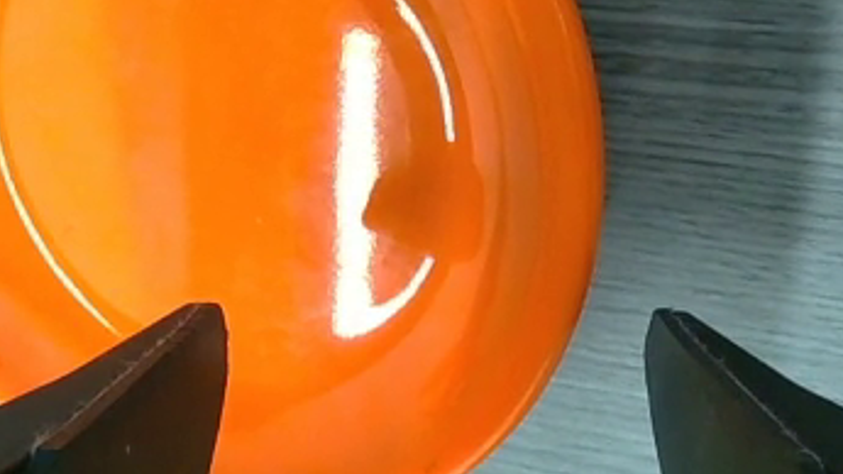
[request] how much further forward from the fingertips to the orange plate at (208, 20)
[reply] The remaining forward travel before the fingers are even with the orange plate is 5 centimetres.
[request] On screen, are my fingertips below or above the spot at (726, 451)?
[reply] The fingertips appear above the spot at (726, 451) in the photo.
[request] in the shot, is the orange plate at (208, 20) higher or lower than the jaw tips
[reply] In the shot, the orange plate at (208, 20) appears higher than the jaw tips.
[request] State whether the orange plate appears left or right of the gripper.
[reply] To line up with the orange plate, the gripper must shift left.
